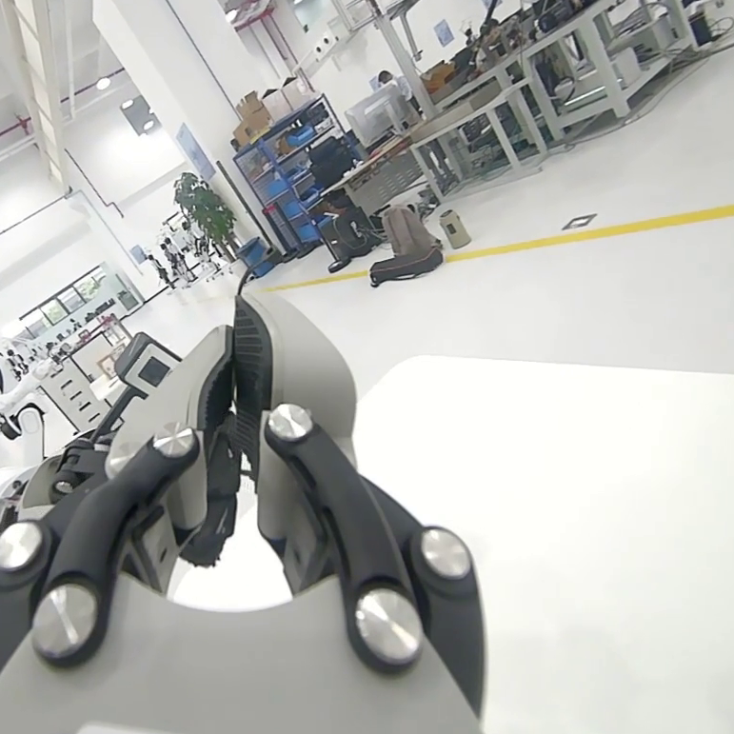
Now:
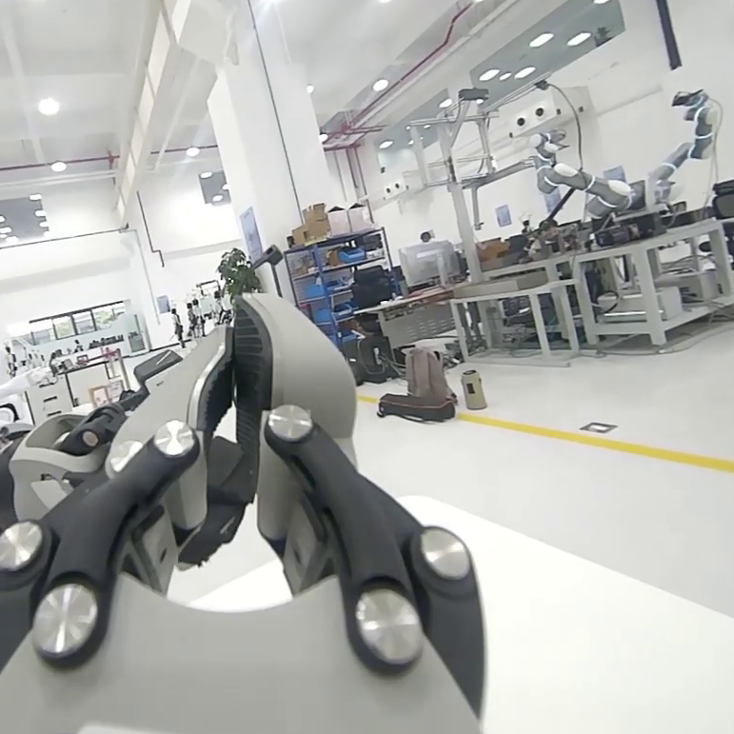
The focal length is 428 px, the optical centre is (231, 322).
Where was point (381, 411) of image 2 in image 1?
[374, 282]
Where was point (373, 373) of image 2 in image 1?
[357, 247]
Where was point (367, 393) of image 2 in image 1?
[356, 269]
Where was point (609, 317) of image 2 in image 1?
[570, 105]
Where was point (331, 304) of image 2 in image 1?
[296, 194]
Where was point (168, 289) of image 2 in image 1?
[137, 238]
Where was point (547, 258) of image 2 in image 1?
[495, 65]
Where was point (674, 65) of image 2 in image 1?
out of view
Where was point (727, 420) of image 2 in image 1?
[701, 169]
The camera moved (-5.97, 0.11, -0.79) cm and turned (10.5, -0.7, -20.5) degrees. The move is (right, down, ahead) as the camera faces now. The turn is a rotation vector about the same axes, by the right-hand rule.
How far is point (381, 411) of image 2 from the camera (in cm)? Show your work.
Same point in image 1: (374, 282)
Lens distortion: small
Without the rotation = (374, 282) rotated by (-10.5, 0.7, 20.5) degrees = (372, 413)
Disparity in x = 372 - 381 = -9 px, too small to triangulate
Depth ≈ 318.8 cm
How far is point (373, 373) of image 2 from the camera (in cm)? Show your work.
Same point in image 1: (357, 247)
Lens distortion: small
Without the rotation = (357, 247) rotated by (-10.5, 0.7, 20.5) degrees = (366, 374)
Disparity in x = 366 - 373 = -7 px, too small to triangulate
Depth ≈ 409.8 cm
